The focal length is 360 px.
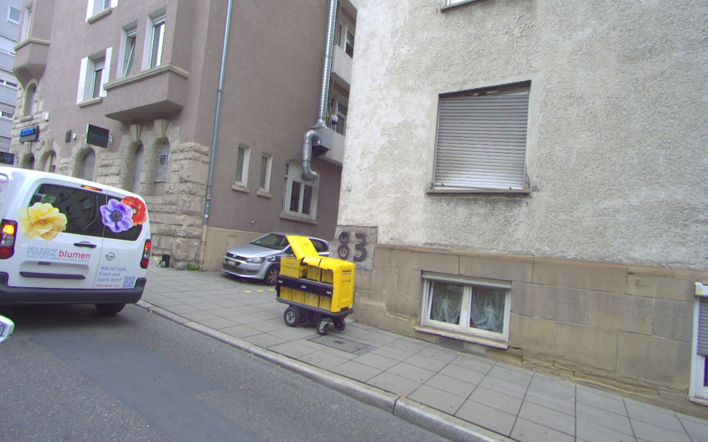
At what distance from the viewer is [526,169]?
559 cm

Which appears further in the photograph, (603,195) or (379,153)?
(379,153)

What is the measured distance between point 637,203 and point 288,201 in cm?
1079

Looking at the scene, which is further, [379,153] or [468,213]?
[379,153]

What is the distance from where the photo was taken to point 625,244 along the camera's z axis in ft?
15.9

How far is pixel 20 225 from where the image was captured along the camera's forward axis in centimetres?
400

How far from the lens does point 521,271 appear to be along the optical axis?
537 cm

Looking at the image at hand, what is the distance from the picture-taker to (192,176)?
10.00 metres

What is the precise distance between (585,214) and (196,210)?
9.15 metres

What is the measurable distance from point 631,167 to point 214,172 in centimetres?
970

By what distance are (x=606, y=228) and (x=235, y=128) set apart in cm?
988

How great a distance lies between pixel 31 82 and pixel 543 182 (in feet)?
72.8

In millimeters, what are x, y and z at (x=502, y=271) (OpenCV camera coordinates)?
(2217, 588, 5513)

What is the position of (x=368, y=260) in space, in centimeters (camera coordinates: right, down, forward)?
(23, 53, 672)

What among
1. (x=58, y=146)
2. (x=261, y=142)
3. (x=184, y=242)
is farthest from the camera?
(x=58, y=146)

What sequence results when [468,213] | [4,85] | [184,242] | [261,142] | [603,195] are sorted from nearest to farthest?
[603,195]
[468,213]
[184,242]
[261,142]
[4,85]

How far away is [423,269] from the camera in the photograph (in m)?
6.17

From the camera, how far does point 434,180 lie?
6.34 metres

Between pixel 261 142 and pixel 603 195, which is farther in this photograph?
pixel 261 142

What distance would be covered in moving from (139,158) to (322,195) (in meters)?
6.54

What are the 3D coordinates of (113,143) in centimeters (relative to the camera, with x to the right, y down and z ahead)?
(-833, -292, 1253)

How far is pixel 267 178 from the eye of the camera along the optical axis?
40.9 ft

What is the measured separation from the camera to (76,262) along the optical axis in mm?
4391
